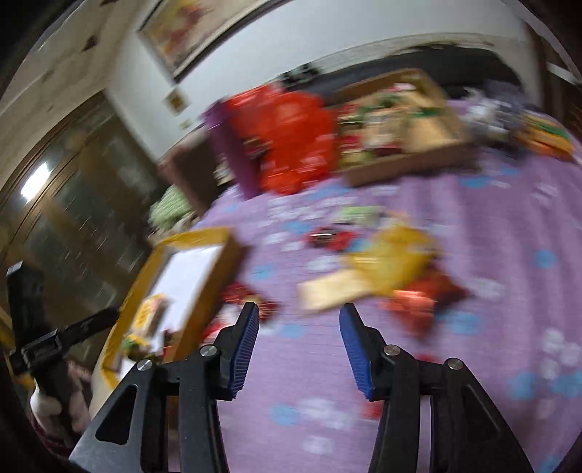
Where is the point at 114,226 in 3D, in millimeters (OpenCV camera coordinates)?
(-2454, -318, 2268)

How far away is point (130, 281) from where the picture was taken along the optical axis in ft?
8.13

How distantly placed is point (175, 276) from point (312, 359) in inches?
12.79

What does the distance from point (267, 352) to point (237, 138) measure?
38.2 centimetres

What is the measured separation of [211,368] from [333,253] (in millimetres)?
215

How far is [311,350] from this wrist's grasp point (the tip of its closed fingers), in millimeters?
92

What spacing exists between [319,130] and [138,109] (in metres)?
3.22

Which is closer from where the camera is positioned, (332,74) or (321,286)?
(321,286)

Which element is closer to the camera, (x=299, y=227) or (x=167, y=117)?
(x=299, y=227)

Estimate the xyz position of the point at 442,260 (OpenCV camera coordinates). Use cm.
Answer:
(14.6, 1.0, 19.0)

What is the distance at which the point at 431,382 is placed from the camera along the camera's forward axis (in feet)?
0.19

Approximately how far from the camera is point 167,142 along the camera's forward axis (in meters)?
2.40

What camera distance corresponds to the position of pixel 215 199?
1.44 m

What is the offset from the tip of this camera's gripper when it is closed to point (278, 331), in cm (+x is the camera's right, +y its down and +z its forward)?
(-2.0, 5.0, 10.0)

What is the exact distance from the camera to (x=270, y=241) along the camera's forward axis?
13.26 inches

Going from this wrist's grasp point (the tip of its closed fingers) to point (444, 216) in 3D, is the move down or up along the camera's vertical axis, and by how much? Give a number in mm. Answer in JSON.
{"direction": "up", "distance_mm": 76}

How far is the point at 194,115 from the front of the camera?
1940 mm

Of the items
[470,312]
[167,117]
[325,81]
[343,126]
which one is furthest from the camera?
[167,117]

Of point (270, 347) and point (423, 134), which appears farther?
point (423, 134)

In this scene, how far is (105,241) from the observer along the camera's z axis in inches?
85.02

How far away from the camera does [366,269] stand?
0.20m

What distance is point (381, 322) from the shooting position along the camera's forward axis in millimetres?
185

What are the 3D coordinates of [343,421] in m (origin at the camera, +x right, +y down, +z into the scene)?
(0.039, 0.139, 0.140)

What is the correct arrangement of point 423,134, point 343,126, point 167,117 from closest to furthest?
point 423,134
point 343,126
point 167,117

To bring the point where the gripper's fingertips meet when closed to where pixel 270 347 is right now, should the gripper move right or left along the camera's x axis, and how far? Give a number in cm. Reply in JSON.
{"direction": "left", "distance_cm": 2.9}

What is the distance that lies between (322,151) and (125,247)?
317.7cm

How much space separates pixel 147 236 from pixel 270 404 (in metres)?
2.67
